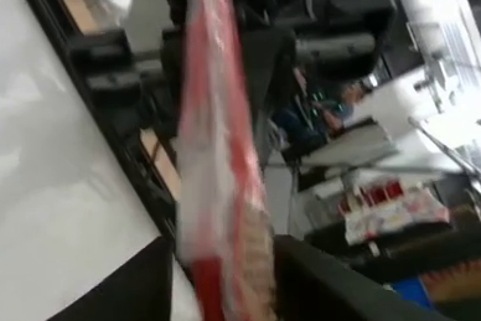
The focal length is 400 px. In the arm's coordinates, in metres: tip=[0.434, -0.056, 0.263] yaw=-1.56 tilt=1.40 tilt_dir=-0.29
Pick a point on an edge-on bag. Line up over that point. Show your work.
Edge-on bag: at (215, 198)
Spot straight below the gripper: left of the picture
Offset right in the picture ≈ -0.021 m (measured parallel to the ground, though from here the point appears right of the landing spot)
Offset up in the picture ≈ -0.001 m
Picture right, in the arm's axes = (cos(yaw), sin(yaw)) = (cos(-1.56), sin(-1.56)) = (0.011, -1.000)
Picture up, in the arm's axes = (-sin(yaw), cos(yaw)) = (1.000, 0.011)
Move = offset right × picture right + offset up × picture up = -0.021 × (0.011, -1.000) + (-0.001) × (1.000, 0.011) = (-0.001, 0.021) m
Goal = tip + move = (0.434, -0.056) + (-0.001, 0.021) = (0.433, -0.035) m
Distance to move = √((-0.001)² + 0.021²) = 0.021 m
Lined up already (within 0.02 m)? 0.021 ≥ 0.02, so no
